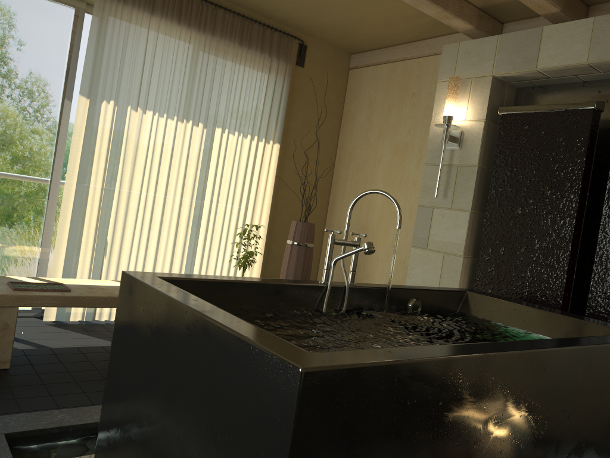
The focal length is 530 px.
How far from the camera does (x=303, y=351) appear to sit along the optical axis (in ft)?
3.86

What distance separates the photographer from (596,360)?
1.89 meters

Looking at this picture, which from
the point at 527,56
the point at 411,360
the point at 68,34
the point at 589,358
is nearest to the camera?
the point at 411,360

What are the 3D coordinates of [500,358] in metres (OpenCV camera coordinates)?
(0.55, 0.39, 1.50)

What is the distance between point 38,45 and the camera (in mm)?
3681

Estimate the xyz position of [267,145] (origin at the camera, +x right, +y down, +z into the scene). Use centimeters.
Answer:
(-33, -67, 466)

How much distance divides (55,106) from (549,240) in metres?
3.44

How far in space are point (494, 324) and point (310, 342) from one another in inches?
53.6

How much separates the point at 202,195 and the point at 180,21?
1366mm

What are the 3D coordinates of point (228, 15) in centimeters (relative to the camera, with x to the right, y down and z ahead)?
(-62, -167, 430)

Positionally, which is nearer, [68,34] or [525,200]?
[525,200]

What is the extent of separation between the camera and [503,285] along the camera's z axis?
10.9 feet

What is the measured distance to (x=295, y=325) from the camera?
1.96 metres

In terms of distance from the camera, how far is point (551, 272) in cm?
311

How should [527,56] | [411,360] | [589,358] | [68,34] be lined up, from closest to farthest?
[411,360] → [589,358] → [527,56] → [68,34]

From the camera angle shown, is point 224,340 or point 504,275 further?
point 504,275

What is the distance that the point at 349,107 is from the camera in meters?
5.14

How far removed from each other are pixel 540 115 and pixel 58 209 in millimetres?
3389

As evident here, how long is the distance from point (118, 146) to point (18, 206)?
803mm

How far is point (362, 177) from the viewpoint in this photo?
16.1ft

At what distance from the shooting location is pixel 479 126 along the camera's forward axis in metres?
3.59

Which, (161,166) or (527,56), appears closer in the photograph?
(527,56)

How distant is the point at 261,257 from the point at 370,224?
40.5 inches
